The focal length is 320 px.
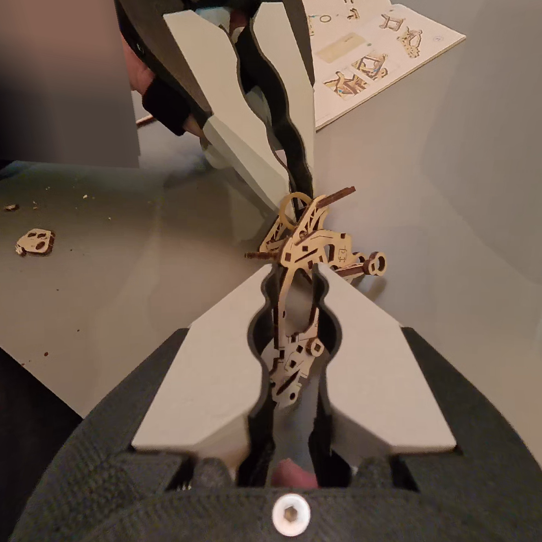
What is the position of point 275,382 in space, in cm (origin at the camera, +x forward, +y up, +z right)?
(14.8, -5.5, 0.3)

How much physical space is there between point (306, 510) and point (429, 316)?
0.443 feet

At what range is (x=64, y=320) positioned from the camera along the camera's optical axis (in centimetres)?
22.0

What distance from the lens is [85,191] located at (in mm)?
284

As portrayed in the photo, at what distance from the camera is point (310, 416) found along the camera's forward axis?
0.487 feet

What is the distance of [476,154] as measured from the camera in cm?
20.1

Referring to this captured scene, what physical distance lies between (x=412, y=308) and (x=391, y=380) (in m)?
0.10

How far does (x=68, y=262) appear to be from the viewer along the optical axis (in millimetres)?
247

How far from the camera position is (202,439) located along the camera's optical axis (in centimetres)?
6.2

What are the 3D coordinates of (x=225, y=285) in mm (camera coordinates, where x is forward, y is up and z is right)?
(201, -11, -27)

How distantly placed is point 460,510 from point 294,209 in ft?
0.48

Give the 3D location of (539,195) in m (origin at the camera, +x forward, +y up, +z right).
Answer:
(0.175, 0.042, 0.156)

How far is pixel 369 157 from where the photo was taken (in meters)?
0.22

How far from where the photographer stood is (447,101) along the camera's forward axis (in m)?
0.23

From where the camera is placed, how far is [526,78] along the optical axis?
223 millimetres
